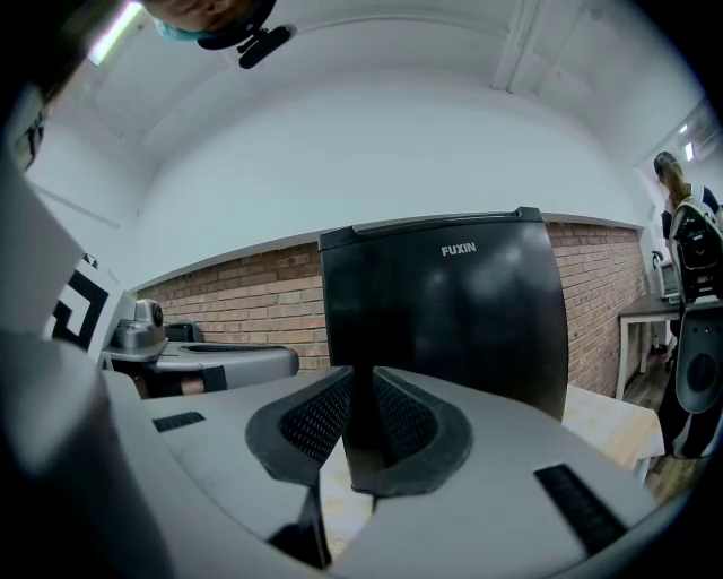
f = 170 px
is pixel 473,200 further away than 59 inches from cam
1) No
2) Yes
1) No
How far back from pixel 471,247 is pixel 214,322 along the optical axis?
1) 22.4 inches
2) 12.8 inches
1) 22.4 inches
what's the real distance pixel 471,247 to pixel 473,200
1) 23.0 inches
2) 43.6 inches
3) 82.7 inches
1) 23.0 inches
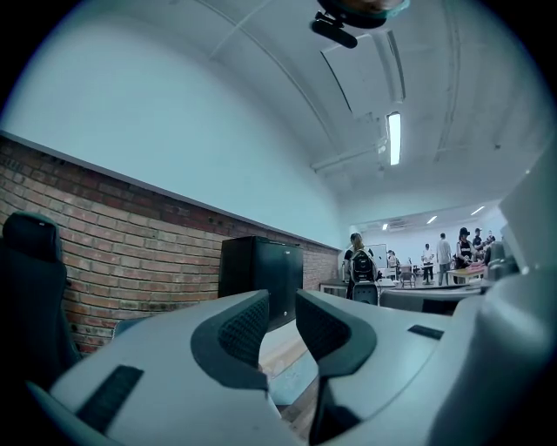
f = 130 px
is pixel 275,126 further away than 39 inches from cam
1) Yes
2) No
1) Yes
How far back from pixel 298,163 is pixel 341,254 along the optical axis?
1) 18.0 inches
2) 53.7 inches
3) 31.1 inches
2) 53.7 inches
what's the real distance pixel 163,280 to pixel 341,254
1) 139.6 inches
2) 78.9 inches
1) 139.6 inches
